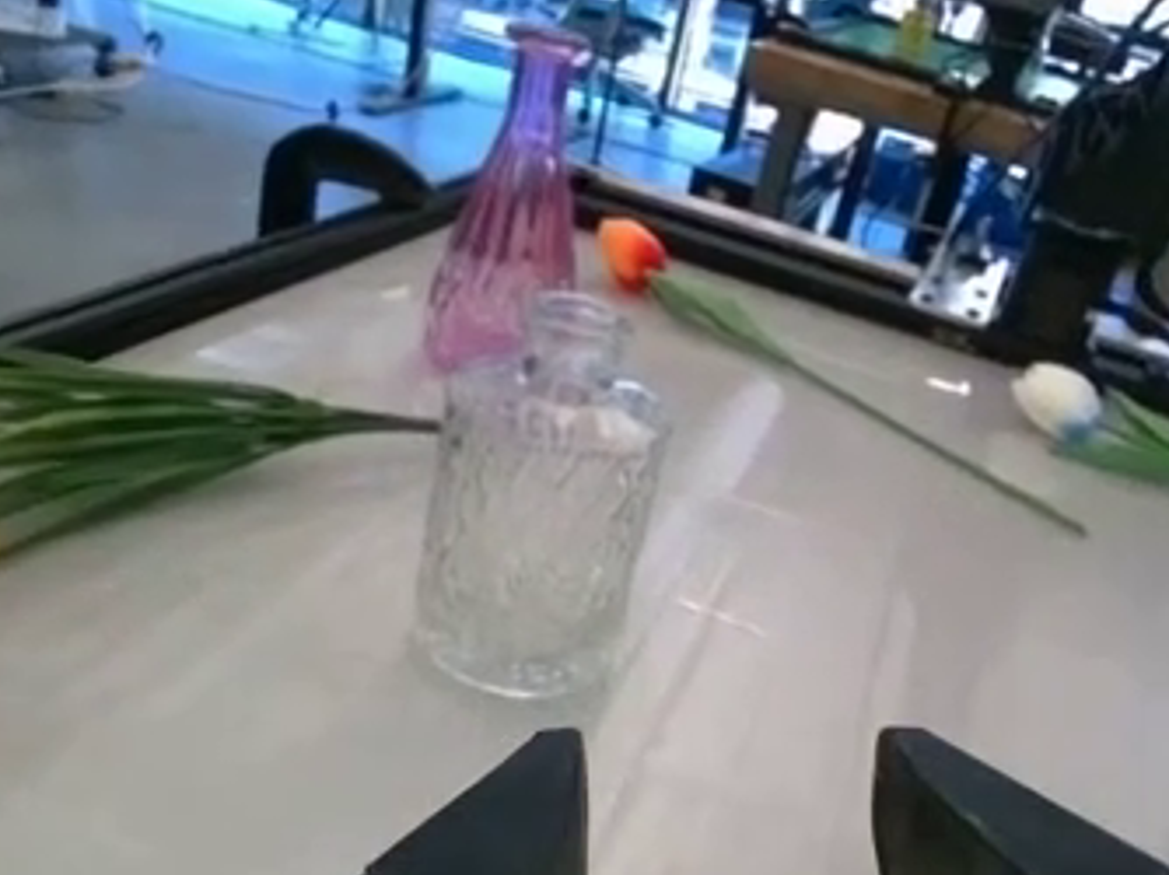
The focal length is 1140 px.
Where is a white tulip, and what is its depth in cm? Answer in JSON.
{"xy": [1055, 397], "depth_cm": 60.3}
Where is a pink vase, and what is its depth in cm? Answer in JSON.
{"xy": [512, 250], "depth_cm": 49.0}
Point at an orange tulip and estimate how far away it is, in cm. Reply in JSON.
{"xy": [635, 257], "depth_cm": 64.1}
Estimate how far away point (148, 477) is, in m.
0.365
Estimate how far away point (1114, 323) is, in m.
0.695
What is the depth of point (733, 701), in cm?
35.1
